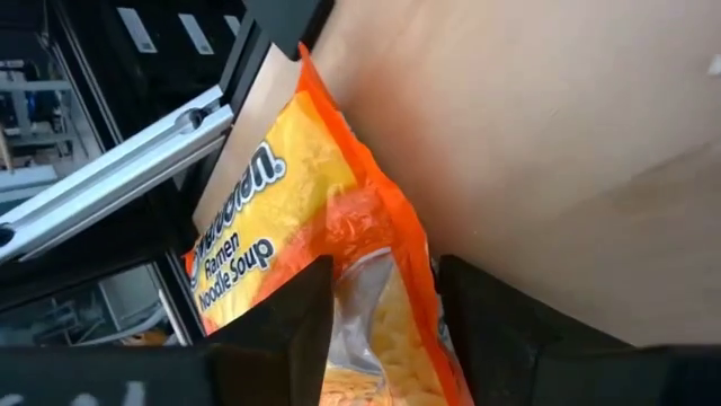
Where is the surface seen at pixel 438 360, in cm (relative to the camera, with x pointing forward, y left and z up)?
(9.0, -2.0, -3.8)

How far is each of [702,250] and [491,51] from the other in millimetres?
52

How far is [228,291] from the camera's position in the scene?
5.48 inches

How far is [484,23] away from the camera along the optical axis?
7.4 centimetres

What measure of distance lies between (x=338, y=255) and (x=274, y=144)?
0.04 meters

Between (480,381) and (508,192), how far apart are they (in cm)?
4.3

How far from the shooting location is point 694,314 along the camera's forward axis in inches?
2.51

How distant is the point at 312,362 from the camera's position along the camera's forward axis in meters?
0.08

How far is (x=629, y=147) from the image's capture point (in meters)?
0.06

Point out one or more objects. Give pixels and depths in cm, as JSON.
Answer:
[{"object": "packet", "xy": [282, 193], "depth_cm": 11.3}]

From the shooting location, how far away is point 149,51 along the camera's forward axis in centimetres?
28.1

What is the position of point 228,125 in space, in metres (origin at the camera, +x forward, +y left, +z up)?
(0.167, 0.060, 0.037)

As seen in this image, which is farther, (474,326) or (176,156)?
(176,156)

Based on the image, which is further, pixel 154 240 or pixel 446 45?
pixel 154 240

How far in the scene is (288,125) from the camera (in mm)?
107

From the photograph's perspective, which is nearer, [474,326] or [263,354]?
[263,354]

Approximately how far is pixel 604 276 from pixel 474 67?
5.0 centimetres

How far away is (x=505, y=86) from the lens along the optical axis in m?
0.07
